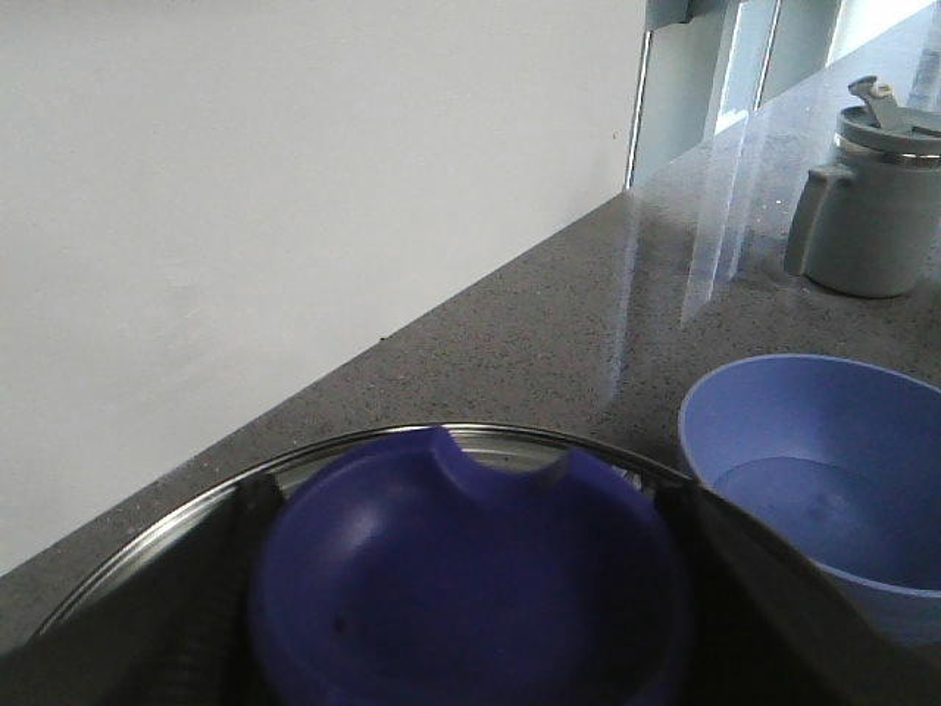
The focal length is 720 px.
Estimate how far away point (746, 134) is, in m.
0.88
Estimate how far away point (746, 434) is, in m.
0.38
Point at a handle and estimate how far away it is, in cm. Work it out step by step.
Pixel: (825, 177)
Opposite edges: (783, 263), (836, 165)
Apparent span = sqrt((836 - 783)^2 + (263 - 165)^2) = 111 px
Real span ≈ 8.0 cm
Depth = focal length * real span / apparent span = 720 * 8.0 / 111 = 51.9 cm
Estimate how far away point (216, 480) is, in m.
0.38
